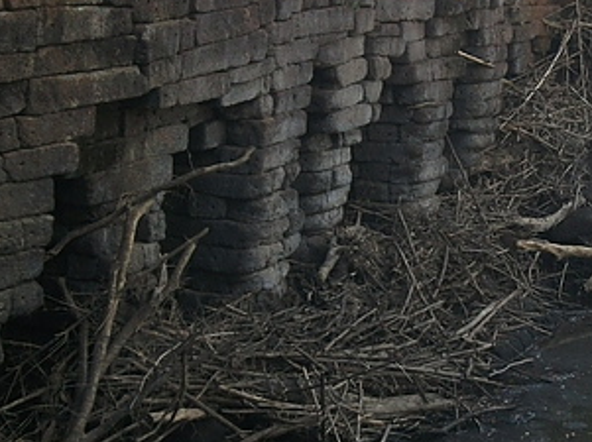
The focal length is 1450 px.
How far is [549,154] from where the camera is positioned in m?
15.4

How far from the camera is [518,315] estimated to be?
12938 mm

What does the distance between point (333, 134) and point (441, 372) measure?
230 centimetres

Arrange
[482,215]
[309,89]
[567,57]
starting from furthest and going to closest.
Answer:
1. [567,57]
2. [482,215]
3. [309,89]

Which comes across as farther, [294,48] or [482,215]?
[482,215]

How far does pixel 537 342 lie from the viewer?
12743 mm

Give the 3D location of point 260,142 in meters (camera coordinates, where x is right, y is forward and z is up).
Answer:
(-0.26, 10.55, 0.57)

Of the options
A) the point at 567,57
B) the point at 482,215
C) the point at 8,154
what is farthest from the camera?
the point at 567,57

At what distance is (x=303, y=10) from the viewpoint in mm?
10985

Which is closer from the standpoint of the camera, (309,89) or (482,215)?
(309,89)

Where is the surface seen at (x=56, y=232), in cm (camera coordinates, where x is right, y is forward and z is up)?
(-146, 892, -7)

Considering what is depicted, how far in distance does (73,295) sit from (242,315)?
1628 millimetres

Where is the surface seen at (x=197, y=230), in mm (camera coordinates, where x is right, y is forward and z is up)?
(-718, 10672, -71)

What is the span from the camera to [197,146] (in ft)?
33.5

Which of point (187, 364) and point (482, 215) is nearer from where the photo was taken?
point (187, 364)

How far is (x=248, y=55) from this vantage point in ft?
33.2

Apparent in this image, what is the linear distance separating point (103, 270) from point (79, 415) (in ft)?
4.13

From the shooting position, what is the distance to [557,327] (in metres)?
13.2

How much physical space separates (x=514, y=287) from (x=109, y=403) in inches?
223

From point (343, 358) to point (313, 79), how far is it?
2572mm

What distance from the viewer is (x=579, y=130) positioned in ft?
52.7

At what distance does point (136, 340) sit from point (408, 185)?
459cm

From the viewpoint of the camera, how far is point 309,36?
36.5ft
